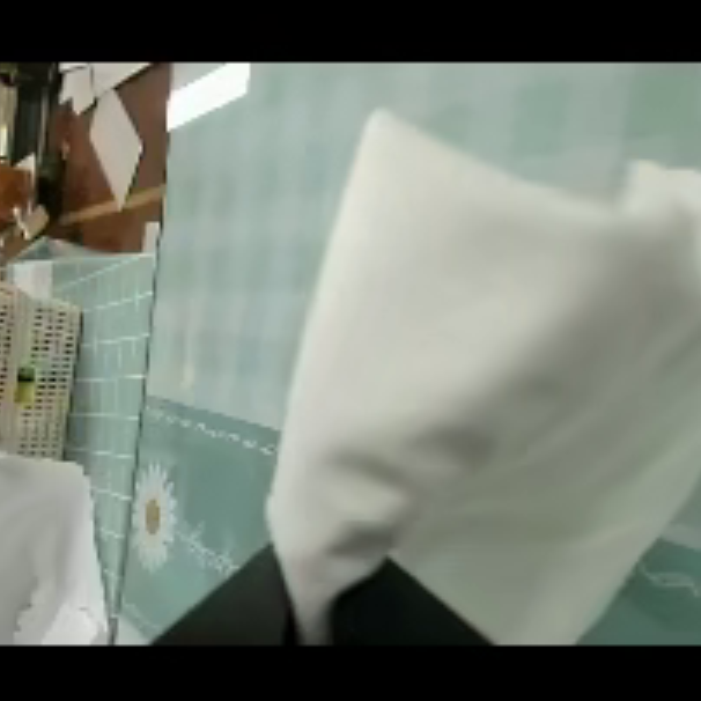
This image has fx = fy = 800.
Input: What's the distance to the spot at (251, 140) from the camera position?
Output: 732 millimetres.
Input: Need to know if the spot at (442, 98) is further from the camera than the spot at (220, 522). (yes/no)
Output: No.
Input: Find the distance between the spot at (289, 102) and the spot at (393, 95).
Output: 140 millimetres.
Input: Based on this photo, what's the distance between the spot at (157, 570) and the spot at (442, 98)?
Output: 551 millimetres.
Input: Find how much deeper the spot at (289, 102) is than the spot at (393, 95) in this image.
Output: 109 millimetres.
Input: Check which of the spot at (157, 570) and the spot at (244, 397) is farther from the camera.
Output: The spot at (157, 570).
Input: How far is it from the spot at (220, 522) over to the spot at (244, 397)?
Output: 120 millimetres.
